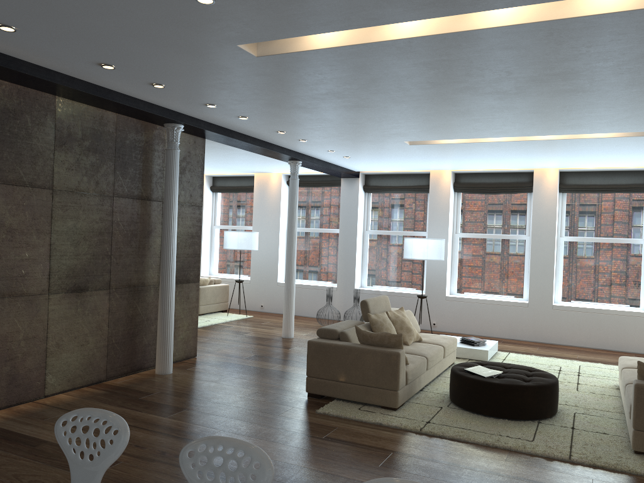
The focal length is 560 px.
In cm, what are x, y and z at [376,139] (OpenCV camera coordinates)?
(72, -136, 743)

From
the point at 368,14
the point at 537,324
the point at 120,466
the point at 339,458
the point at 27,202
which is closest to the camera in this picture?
the point at 368,14

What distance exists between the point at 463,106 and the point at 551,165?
436 centimetres

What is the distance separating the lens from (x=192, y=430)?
4643mm

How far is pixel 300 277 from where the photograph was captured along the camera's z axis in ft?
39.6

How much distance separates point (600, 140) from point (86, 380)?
6.56m

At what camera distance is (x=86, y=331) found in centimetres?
577

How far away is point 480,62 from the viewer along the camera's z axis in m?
4.15

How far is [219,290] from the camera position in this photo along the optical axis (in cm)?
1160

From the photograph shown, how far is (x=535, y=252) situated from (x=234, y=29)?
7.57 metres

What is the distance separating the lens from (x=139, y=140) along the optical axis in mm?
6333

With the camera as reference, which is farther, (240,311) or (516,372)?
(240,311)

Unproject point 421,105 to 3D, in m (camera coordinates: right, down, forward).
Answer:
(0.99, -1.34, 5.53)

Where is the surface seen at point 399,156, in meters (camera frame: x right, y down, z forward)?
(1.23, -1.35, 8.81)

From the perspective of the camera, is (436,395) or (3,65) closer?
(3,65)

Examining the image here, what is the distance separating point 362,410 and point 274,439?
3.64 feet

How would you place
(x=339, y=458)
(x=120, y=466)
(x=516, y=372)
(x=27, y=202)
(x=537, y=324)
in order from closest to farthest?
(x=120, y=466) → (x=339, y=458) → (x=27, y=202) → (x=516, y=372) → (x=537, y=324)

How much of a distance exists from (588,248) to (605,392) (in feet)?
12.7

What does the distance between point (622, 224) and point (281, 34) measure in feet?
26.0

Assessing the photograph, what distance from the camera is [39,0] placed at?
11.0ft

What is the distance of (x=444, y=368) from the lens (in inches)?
277

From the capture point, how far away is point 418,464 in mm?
4126

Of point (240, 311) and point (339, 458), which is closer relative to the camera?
point (339, 458)
